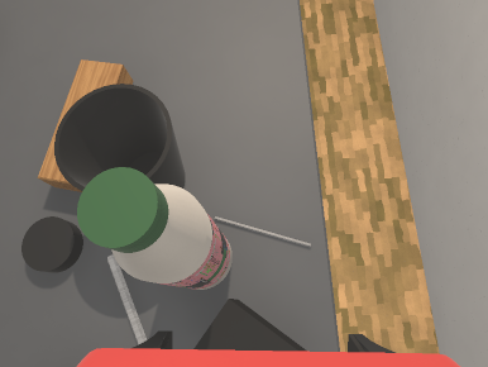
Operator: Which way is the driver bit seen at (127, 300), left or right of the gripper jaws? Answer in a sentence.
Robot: Measured against the claw, the driver bit seen at (127, 300) lies left.
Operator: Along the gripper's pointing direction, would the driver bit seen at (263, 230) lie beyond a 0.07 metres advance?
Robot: yes
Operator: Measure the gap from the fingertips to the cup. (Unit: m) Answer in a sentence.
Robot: The separation between the fingertips and the cup measures 0.183 metres.
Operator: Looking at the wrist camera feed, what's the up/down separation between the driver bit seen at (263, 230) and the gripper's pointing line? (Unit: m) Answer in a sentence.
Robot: In the eye-in-hand camera, the up/down gap between the gripper's aim and the driver bit seen at (263, 230) is 0.039 metres up.
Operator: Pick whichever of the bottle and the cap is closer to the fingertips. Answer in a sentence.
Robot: Of the bottle and the cap, the manipulator's fingertips sit nearer to the bottle.
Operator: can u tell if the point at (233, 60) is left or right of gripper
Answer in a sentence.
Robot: With the gripper as reference, the point at (233, 60) sits to the left.
